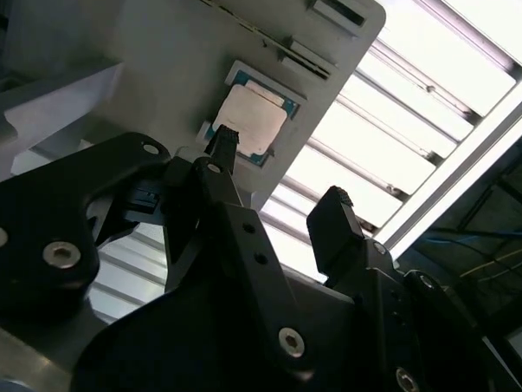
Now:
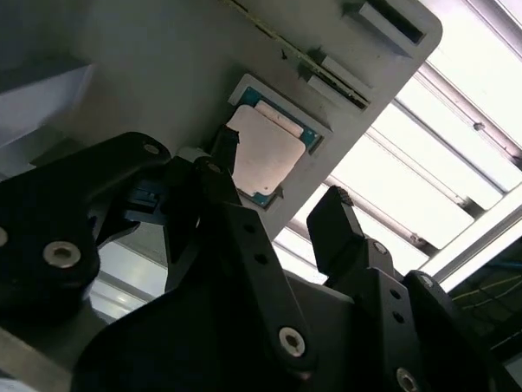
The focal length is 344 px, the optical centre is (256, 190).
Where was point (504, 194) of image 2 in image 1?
[457, 144]
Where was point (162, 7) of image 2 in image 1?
[169, 15]
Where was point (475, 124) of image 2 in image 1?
[427, 87]
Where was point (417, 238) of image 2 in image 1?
[392, 188]
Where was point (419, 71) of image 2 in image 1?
[375, 48]
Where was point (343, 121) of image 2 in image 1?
[314, 91]
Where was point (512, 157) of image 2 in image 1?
[462, 112]
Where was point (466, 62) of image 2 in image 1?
[410, 37]
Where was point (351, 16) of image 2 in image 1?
[312, 9]
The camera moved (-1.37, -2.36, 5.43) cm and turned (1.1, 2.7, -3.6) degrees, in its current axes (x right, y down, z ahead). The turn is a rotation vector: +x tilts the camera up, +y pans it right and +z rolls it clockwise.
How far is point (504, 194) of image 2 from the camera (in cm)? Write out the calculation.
Same point in image 1: (457, 144)
Lens distortion: small
With the camera's turn undone = (457, 144) rotated by (-1.1, -2.7, 3.6) degrees = (438, 164)
Shift in x = 438 - 504 = -66 px
Pixels from centre = 438 - 256 = 182 px
Depth = (focal length · move right - pixels from centre · move ahead) / shift = (344 · (-1.37) - 182 · 5.43) / (-66) = (-471.28 - 988.26) / (-66) = -1459.54 / (-66) = 22.1 cm
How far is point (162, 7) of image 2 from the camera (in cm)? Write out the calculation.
Same point in image 1: (169, 15)
Lens distortion: small
With the camera's turn undone = (169, 15) rotated by (-1.1, -2.7, 3.6) degrees = (164, 16)
Shift in y = 16 - 7 = 9 px, too small to triangulate
Estimated depth ≈ 16.6 cm
